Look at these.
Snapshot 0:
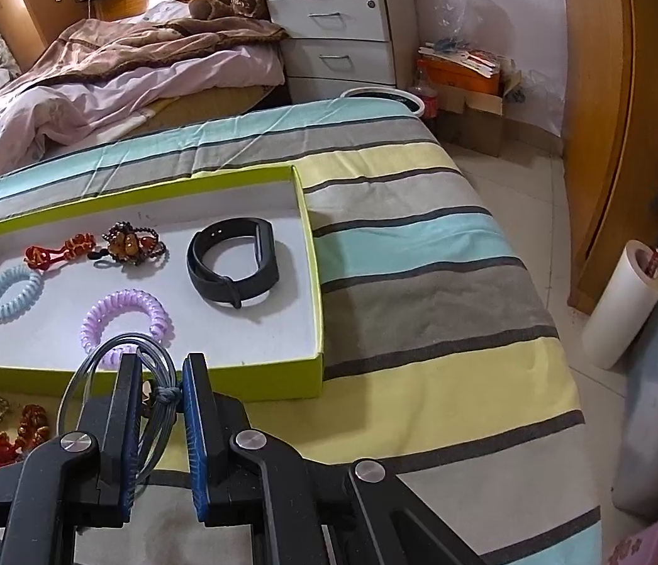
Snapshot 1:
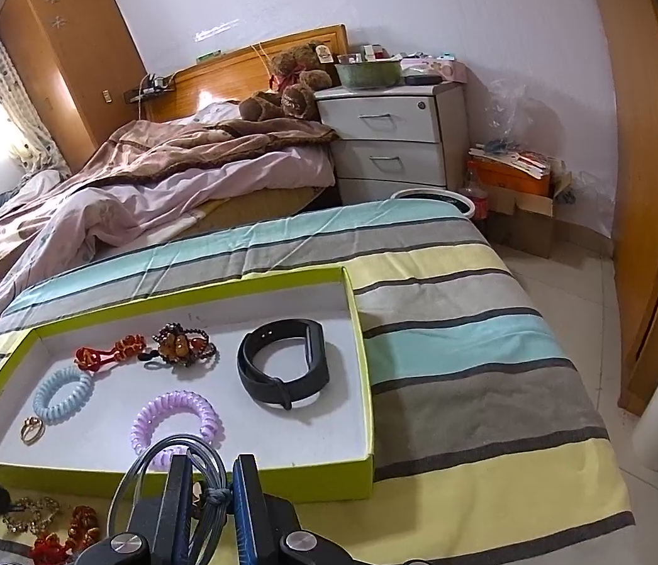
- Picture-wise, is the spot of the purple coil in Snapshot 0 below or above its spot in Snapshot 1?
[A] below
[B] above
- [B] above
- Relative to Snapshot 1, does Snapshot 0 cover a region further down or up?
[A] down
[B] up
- [A] down
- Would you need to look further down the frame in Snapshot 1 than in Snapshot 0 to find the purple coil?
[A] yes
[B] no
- [A] yes
